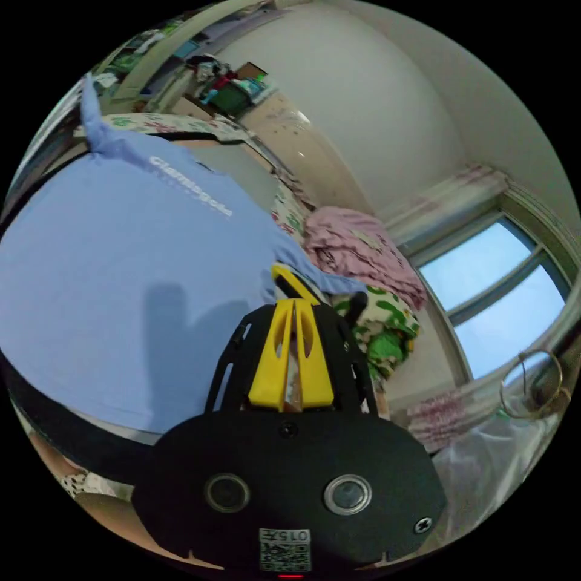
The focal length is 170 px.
range to pixel (376,265) (m):
0.951
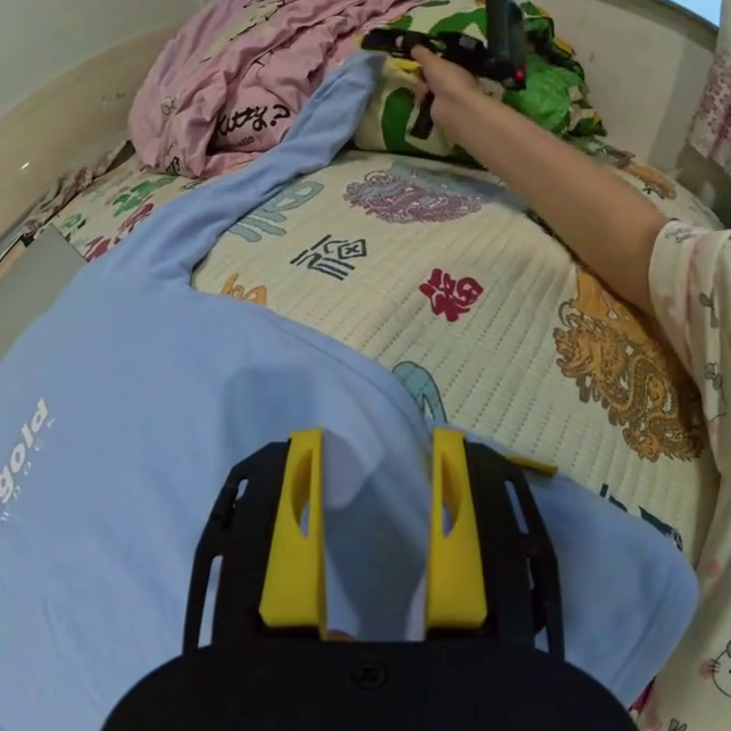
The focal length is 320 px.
range to pixel (422,293) (m):
0.284
